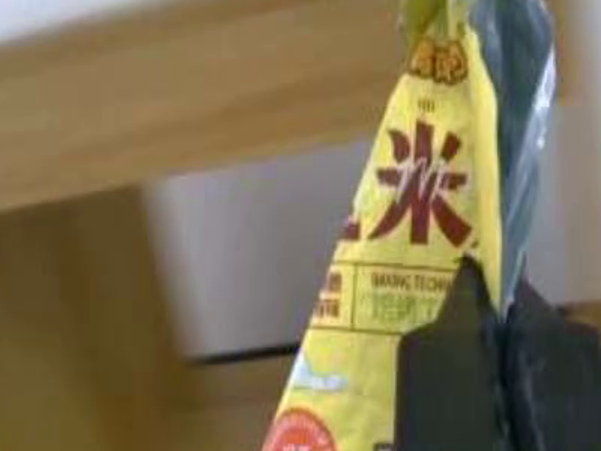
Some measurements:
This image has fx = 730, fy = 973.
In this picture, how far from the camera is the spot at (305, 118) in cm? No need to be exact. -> It's roughly 53cm from the lens.
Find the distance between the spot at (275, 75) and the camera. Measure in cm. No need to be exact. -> Estimated at 53cm.
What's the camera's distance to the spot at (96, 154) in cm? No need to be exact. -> I'd say 60cm.
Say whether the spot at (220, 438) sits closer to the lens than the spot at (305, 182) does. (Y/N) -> Y
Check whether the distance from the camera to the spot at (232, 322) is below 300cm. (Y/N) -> Y
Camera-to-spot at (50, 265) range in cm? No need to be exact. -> Somewhere near 78cm.
